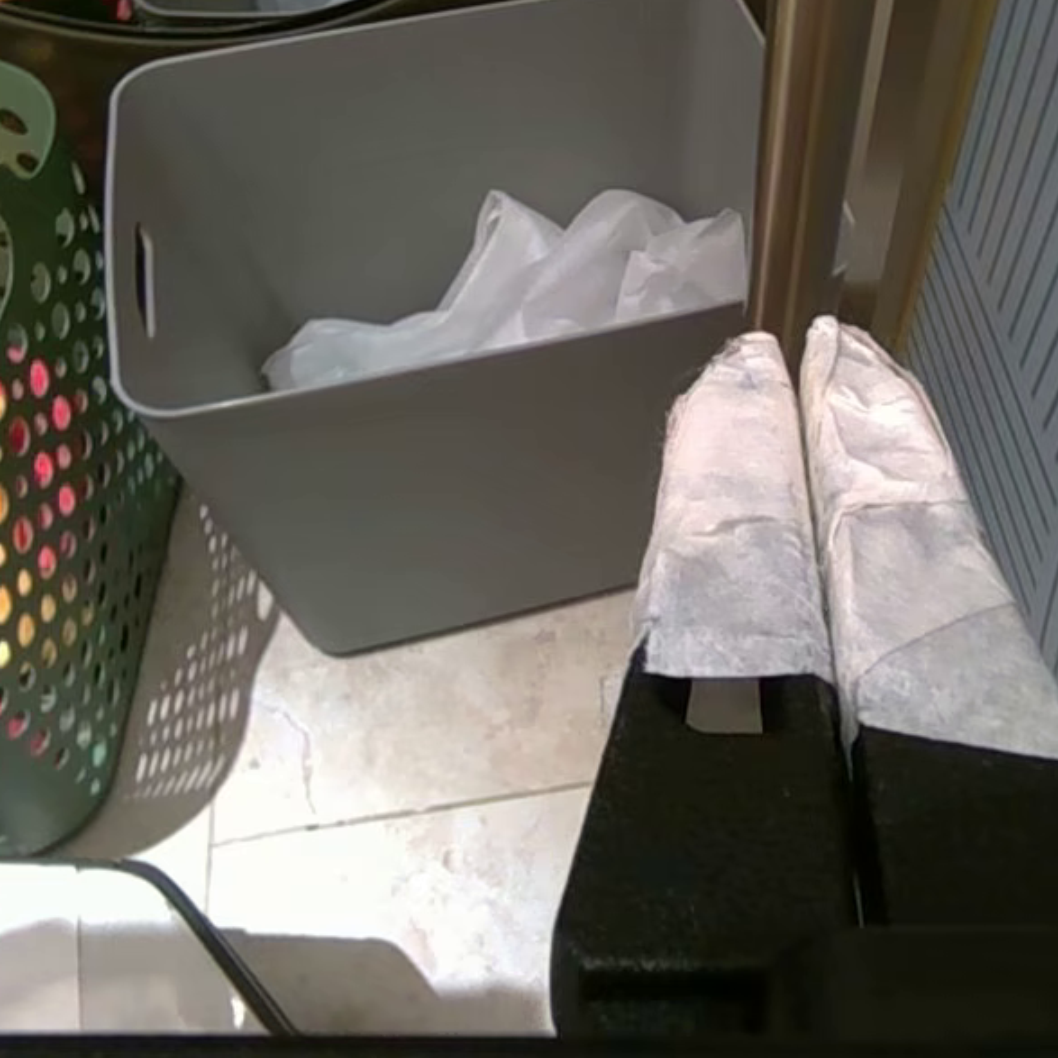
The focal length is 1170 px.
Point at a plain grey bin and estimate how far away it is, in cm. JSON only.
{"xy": [433, 492], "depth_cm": 62.2}
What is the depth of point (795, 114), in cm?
28.6
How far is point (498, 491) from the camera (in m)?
0.64
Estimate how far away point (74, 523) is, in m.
0.64
